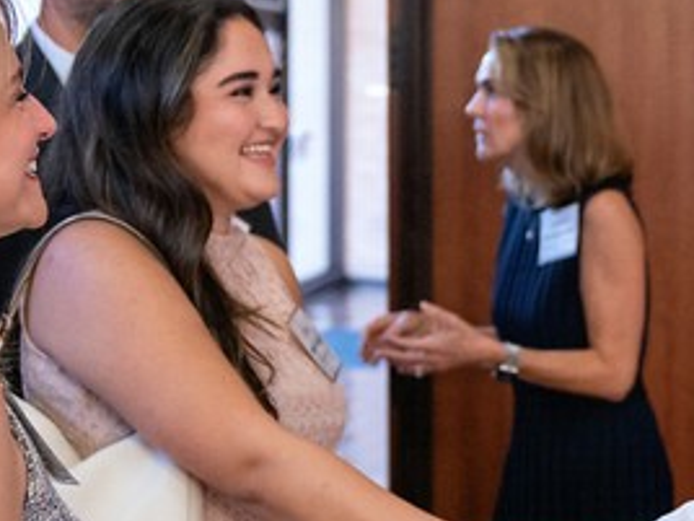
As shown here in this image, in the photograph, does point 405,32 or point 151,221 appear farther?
point 405,32

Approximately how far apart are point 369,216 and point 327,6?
78.6 inches

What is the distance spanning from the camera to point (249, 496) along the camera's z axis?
6.85ft

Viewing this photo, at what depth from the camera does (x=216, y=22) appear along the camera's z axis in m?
2.29

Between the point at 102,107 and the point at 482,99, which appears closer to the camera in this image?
the point at 102,107

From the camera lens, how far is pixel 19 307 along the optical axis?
2133mm

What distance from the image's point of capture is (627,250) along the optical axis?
3.15 meters

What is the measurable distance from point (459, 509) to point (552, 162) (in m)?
0.80

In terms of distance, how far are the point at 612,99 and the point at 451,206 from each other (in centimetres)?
41

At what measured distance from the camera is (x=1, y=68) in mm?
1527

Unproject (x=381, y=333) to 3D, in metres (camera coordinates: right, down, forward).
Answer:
(0.06, 0.13, 3.21)

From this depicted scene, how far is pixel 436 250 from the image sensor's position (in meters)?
3.55

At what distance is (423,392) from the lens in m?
3.55

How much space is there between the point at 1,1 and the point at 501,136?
1807mm

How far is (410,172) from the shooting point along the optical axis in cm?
350

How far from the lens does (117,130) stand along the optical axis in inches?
87.2

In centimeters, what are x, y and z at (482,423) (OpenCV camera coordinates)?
(28, 33, 354)

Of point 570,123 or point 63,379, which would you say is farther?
point 570,123

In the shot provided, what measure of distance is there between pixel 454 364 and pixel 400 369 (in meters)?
0.24

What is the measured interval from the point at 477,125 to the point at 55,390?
1.43m

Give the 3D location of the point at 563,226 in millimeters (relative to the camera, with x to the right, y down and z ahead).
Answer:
(400, -63, 3204)
